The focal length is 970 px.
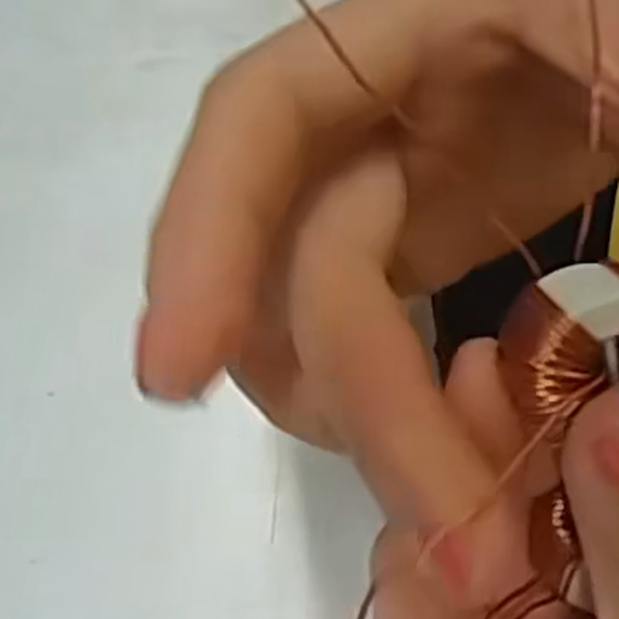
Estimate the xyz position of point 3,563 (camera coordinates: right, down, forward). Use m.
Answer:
(-0.063, 0.051, 0.216)

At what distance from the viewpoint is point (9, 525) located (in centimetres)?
21.9

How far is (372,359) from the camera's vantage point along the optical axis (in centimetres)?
12.4

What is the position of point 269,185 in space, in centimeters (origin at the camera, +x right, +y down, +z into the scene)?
(-0.5, -1.6, 12.0)

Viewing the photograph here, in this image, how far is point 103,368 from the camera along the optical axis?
0.227 metres

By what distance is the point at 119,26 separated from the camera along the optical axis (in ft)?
0.823

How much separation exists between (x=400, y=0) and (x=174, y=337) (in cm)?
6.2

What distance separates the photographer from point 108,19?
9.90 inches

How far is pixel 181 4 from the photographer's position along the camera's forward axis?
25.4 cm

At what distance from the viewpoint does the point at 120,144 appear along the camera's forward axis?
244 millimetres

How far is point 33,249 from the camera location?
239 millimetres

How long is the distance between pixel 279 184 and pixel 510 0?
0.050 m

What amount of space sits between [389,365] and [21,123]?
0.157m

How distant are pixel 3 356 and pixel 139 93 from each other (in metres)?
0.072

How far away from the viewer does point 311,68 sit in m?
0.131

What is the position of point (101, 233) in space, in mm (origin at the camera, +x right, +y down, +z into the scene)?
(-50, -19, 238)

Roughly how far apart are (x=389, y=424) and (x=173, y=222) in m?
0.036
